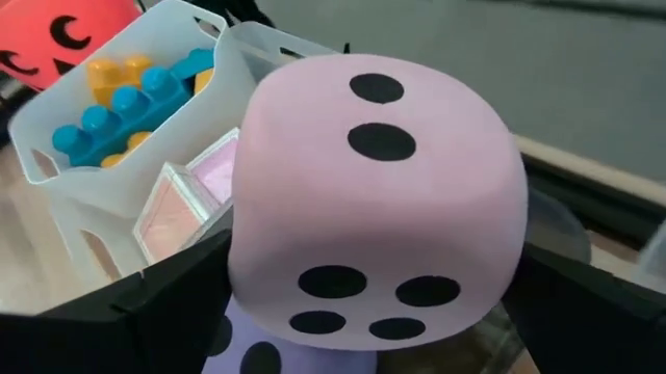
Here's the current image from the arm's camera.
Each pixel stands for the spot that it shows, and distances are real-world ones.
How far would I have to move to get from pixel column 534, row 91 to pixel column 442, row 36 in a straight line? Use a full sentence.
The direct distance between pixel column 534, row 91 and pixel column 442, row 36 works out to 46.8 cm.
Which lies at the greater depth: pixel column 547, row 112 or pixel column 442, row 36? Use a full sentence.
Between pixel column 547, row 112 and pixel column 442, row 36, the object deeper in the scene is pixel column 442, row 36.
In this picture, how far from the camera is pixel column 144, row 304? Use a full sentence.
The estimated depth of pixel column 144, row 304 from the camera is 6.2 cm.
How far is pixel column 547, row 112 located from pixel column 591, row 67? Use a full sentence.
The Euclidean distance from pixel column 547, row 112 to pixel column 591, row 67 measures 24.8 cm.
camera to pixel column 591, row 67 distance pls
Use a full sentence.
Pixel column 591, row 67 lies at roughly 116.3 cm from the camera.
